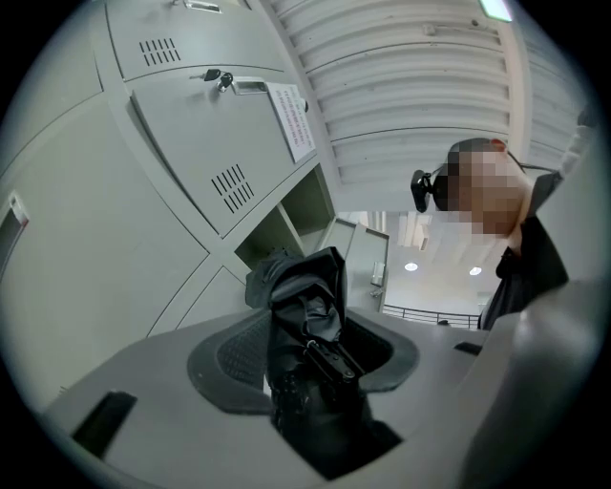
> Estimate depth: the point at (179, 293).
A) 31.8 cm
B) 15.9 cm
B)
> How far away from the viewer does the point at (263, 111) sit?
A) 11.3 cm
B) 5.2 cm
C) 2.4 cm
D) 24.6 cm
D)
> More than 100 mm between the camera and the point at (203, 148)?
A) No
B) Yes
B)
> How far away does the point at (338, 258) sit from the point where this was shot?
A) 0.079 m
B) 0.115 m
B)
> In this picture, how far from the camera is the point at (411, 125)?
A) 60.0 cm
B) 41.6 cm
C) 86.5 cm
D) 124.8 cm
C)
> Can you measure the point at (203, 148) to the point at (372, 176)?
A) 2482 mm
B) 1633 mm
B)
